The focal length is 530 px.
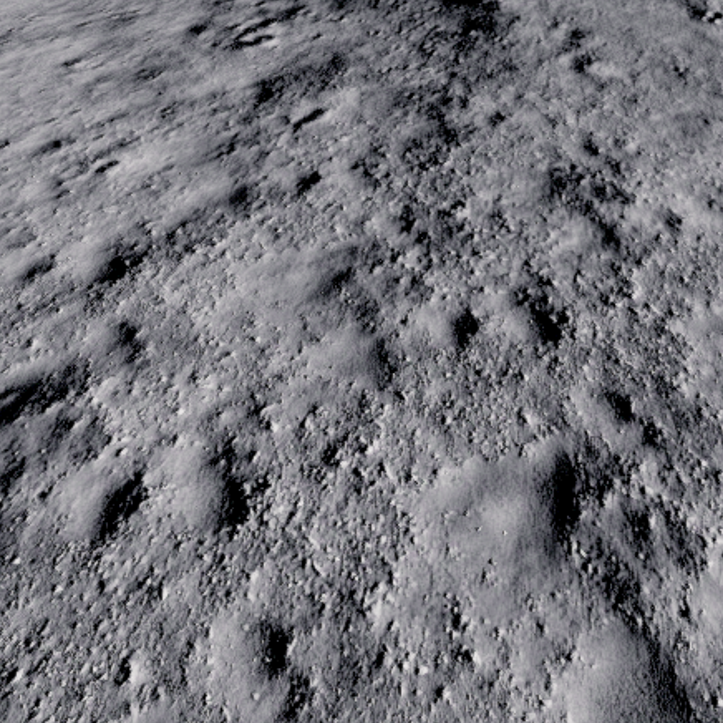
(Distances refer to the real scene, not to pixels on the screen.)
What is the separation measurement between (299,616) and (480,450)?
226 centimetres

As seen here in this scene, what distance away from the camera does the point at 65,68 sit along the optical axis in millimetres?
12385

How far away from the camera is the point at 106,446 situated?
5689mm

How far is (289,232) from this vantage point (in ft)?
26.1

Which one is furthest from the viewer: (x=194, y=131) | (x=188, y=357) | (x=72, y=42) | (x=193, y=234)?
(x=72, y=42)

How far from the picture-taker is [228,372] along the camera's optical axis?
6246 millimetres

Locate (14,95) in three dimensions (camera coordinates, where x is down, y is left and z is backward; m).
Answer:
(-5.52, 7.09, -11.49)

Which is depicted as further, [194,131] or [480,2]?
[480,2]

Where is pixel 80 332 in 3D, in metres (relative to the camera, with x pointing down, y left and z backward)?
(-0.37, 3.37, -6.80)

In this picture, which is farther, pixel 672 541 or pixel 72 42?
pixel 72 42

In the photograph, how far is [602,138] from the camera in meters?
9.48

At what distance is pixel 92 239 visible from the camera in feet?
26.4

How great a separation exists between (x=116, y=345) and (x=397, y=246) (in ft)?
12.6

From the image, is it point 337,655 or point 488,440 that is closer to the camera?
point 337,655

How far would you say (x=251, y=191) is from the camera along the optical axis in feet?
28.6

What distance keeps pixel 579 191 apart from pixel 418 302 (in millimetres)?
3821

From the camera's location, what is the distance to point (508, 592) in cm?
446

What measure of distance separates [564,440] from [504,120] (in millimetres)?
7344

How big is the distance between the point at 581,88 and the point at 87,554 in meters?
12.0

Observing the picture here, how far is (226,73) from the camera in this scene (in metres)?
11.9

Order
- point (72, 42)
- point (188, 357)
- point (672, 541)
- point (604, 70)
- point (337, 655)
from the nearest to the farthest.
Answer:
point (337, 655), point (672, 541), point (188, 357), point (604, 70), point (72, 42)

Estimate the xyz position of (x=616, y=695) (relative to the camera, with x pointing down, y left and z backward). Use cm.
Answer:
(251, -193, -392)

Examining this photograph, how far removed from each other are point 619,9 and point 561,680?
53.7 feet
